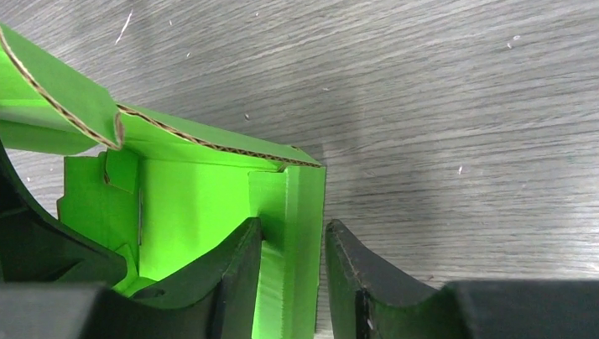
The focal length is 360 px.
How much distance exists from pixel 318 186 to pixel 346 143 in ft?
0.077

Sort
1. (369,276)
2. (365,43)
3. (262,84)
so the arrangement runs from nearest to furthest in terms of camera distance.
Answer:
1. (369,276)
2. (365,43)
3. (262,84)

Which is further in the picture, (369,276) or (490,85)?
(490,85)

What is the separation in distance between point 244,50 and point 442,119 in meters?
0.102

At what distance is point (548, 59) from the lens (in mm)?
123

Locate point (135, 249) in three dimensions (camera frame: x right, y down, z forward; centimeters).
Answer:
(-10.1, 4.9, 22.1)

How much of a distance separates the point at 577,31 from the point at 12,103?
18.0cm

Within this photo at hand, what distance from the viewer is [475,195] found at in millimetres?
134

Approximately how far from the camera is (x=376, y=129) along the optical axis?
0.498 ft

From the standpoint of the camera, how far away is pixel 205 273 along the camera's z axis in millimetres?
87

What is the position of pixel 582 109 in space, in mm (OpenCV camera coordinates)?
(92, -20, 118)

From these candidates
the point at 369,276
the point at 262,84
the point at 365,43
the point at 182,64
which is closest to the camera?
the point at 369,276

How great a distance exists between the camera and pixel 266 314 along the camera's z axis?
0.473ft

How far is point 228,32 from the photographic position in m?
0.189

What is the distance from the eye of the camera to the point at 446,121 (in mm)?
138

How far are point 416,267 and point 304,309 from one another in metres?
0.049

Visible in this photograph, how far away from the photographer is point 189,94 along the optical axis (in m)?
0.203

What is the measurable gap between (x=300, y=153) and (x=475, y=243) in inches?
2.97

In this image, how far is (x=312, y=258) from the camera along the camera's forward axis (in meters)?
0.152

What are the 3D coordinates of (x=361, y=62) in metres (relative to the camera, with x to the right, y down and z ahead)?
(0.026, -0.045, 0.155)

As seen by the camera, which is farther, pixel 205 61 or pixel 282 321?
pixel 205 61

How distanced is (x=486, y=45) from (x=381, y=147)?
52 millimetres

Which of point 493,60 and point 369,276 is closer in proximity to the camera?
point 369,276
